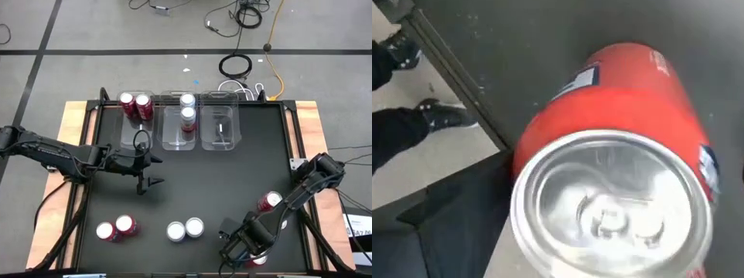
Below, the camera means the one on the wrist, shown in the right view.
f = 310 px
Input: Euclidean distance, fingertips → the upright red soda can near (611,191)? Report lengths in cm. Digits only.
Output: 2.6
